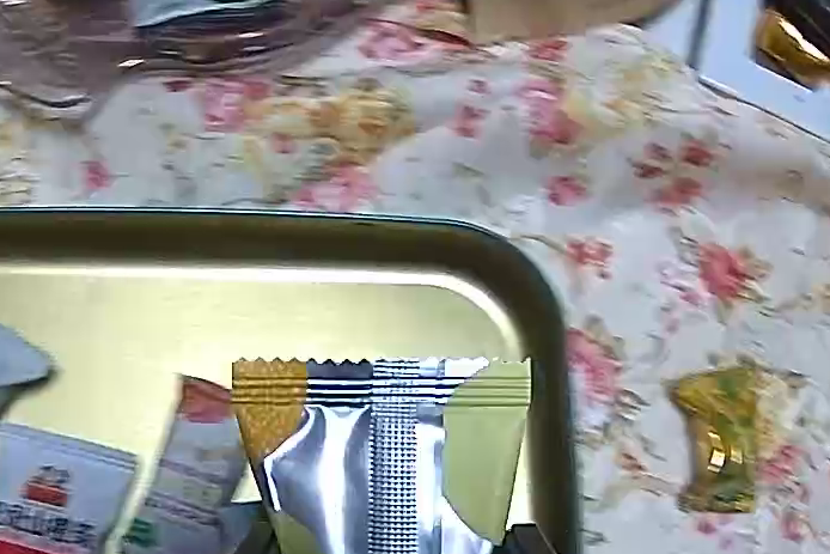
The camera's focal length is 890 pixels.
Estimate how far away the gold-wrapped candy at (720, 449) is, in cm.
30.9
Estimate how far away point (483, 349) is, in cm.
28.9
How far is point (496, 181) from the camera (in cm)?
29.8
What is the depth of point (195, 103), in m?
0.273
